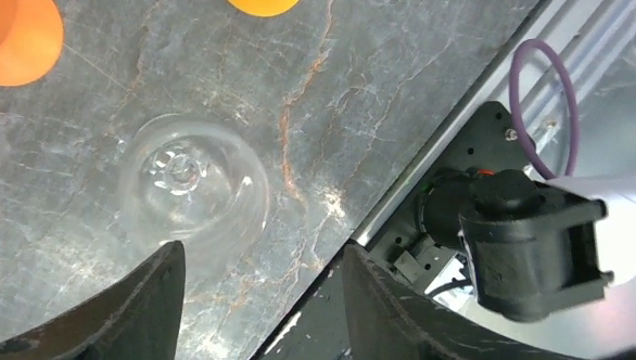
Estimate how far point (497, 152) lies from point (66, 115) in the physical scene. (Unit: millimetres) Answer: 355 mm
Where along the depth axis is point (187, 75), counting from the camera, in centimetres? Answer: 34.1 cm
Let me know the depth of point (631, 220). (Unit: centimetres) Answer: 29.6 cm
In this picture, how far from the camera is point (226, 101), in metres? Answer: 0.354 m
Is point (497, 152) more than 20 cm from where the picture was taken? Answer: Yes
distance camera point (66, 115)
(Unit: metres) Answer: 0.316 m
